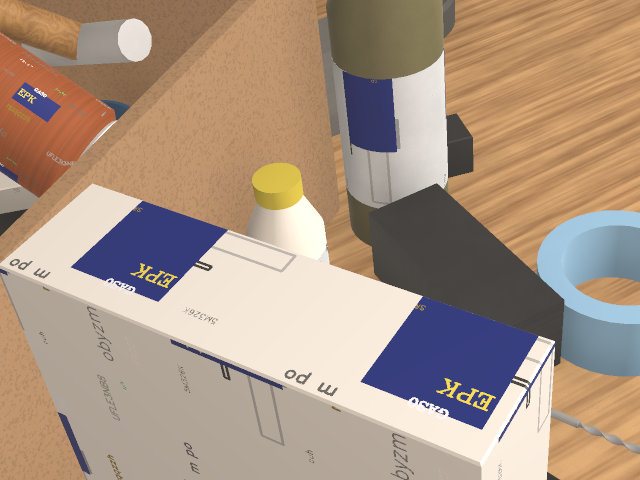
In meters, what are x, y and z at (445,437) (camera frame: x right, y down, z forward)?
(0.036, 0.057, 0.301)

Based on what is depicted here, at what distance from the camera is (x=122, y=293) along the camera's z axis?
1.186 ft

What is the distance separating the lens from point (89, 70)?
0.826m

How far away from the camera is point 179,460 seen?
15.72 inches

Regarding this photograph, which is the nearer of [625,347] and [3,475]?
[3,475]

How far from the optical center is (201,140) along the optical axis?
0.604 m

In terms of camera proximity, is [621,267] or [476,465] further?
[621,267]

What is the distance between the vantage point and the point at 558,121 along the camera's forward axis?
0.873 meters

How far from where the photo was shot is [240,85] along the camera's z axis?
2.071ft

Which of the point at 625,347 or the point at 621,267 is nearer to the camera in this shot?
the point at 625,347

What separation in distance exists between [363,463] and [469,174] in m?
0.531

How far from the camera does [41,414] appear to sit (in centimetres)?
52.0

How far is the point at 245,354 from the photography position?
0.334 meters

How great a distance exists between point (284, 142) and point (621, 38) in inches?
16.29

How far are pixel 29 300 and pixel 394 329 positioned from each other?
0.458 feet

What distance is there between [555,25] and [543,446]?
708mm

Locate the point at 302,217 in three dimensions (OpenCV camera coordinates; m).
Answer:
(-0.011, -0.014, 0.638)
